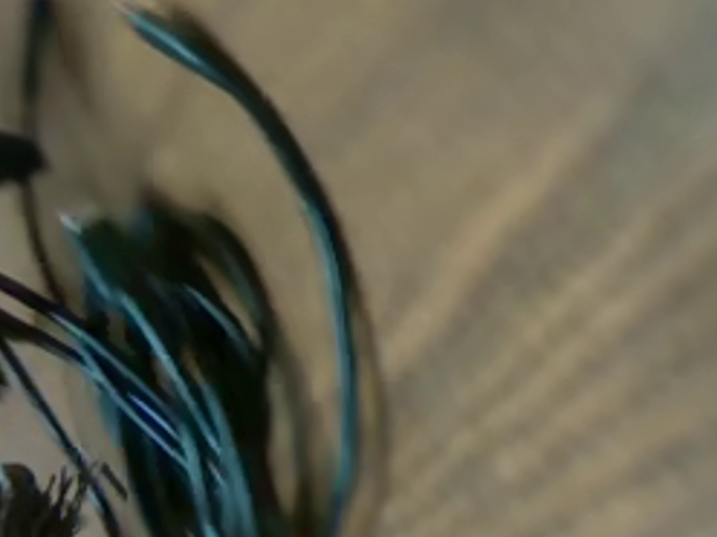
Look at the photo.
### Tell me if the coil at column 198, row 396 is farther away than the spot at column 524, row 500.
yes

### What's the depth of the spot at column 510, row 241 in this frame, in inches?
The estimated depth of the spot at column 510, row 241 from the camera is 6.7 inches.

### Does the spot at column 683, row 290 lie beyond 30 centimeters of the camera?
no

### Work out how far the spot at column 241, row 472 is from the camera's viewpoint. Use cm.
The distance from the camera to the spot at column 241, row 472 is 27.4 centimeters.

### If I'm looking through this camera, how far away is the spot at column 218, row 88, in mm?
In this image, the depth of the spot at column 218, row 88 is roughly 251 millimeters.

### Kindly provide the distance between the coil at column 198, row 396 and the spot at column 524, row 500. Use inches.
From the coil at column 198, row 396 to the spot at column 524, row 500 it is 4.6 inches.

